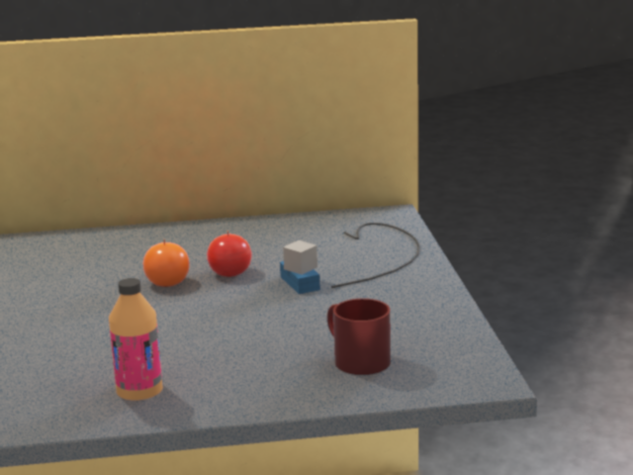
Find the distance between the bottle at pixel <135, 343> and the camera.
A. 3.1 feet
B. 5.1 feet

B. 5.1 feet

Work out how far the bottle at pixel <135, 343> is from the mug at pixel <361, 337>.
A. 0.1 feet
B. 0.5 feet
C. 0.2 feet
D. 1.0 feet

D. 1.0 feet

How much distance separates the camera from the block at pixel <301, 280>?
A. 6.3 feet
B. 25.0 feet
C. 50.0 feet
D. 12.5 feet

A. 6.3 feet

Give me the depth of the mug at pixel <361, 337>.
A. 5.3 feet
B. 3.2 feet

A. 5.3 feet

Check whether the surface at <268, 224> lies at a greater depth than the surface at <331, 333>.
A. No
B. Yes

B. Yes

